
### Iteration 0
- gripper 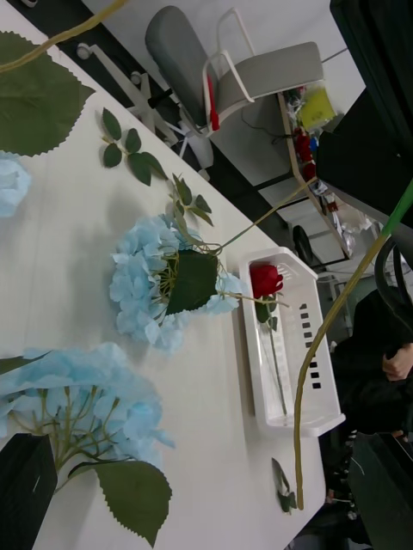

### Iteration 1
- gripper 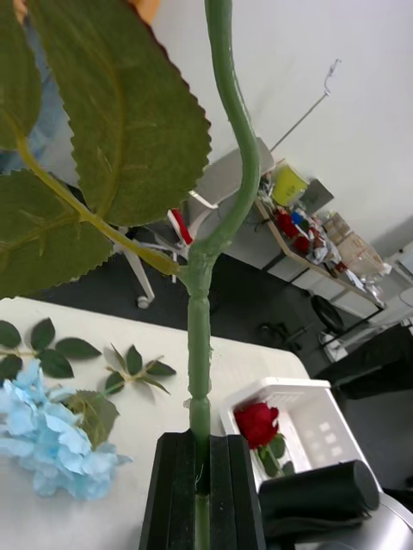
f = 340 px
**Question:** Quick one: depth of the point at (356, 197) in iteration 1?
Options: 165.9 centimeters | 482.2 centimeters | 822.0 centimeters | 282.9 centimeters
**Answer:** 282.9 centimeters

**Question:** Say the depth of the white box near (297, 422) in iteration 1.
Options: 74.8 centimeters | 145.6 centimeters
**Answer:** 74.8 centimeters

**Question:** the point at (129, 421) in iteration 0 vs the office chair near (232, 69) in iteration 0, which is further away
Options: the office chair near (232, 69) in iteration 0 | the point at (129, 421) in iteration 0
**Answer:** the office chair near (232, 69) in iteration 0

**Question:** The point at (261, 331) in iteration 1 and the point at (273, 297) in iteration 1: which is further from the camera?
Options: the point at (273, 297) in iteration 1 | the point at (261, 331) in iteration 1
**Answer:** the point at (273, 297) in iteration 1

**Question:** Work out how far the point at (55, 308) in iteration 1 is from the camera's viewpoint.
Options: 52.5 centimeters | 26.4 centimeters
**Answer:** 52.5 centimeters

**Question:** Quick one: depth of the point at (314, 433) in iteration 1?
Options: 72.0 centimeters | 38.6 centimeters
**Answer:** 72.0 centimeters

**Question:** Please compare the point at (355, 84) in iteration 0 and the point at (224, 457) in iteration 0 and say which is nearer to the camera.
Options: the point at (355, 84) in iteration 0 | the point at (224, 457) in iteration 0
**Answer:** the point at (224, 457) in iteration 0

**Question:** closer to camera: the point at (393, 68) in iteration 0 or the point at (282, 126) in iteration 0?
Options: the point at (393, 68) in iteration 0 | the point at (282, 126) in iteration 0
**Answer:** the point at (393, 68) in iteration 0

